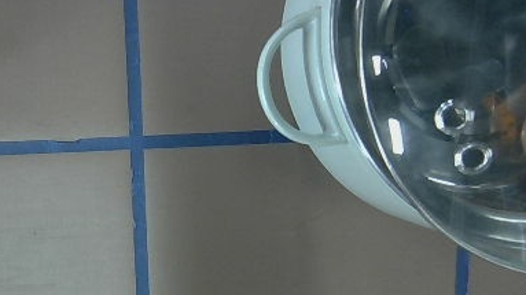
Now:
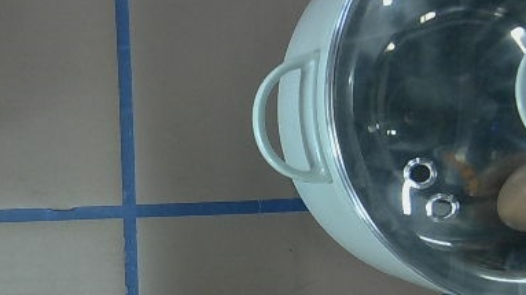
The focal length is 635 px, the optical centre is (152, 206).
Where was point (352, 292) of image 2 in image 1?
[365, 224]
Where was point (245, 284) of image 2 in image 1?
[255, 217]
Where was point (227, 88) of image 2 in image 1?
[238, 12]
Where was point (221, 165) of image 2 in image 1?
[232, 93]
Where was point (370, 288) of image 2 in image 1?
[383, 220]
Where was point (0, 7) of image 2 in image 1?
out of view
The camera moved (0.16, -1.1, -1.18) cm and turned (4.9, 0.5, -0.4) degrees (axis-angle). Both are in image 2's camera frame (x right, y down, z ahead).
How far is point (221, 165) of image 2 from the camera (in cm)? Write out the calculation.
Same point in image 1: (232, 93)
Lens distortion: small
Without the rotation = (232, 93) rotated by (-4.9, -0.5, 0.4) degrees = (226, 149)
Shift in y = 149 − 165 = -16 px
Pixels from centre = 149 − 206 = -57 px
Depth = (focal length × move down − pixels from centre × move ahead) / shift = (635 × (-1.1) − (-57) × (-1.18)) / (-16) = (-698.5 − 67.26) / (-16) = -765.76 / (-16) = 47.9 cm
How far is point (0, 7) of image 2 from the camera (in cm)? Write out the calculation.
Same point in image 1: out of view, so can't triangulate
Depth by eye ≈ 46.6 cm
